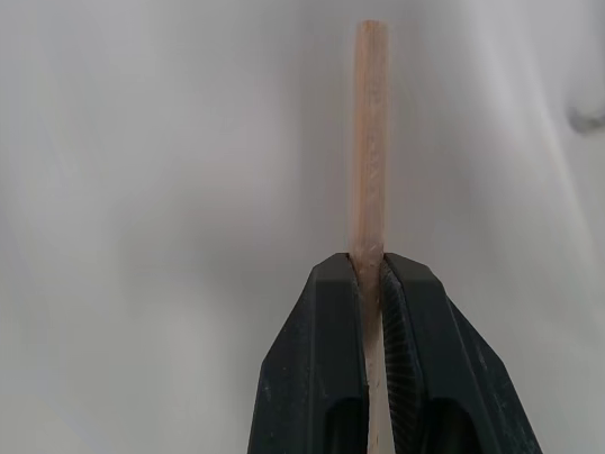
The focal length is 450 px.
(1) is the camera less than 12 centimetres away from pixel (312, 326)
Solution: yes
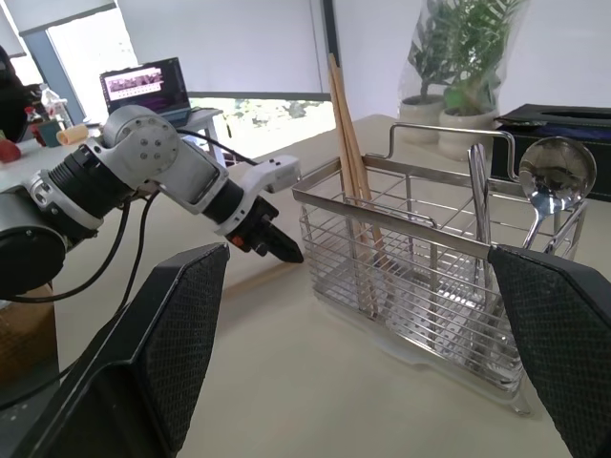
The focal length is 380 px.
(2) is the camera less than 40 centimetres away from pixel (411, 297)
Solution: yes
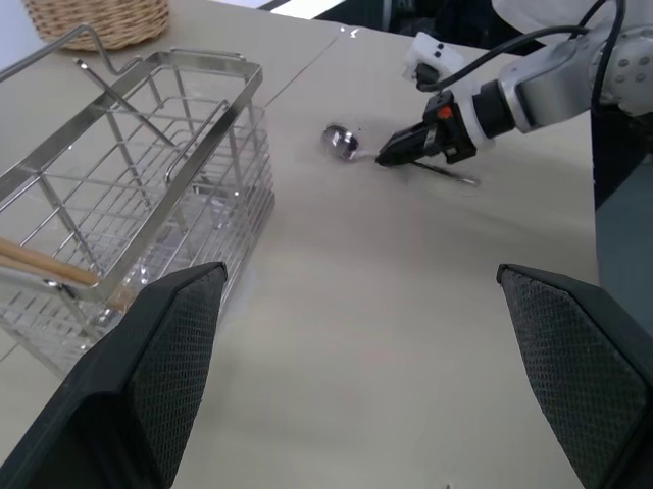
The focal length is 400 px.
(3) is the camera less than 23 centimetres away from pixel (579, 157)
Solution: no
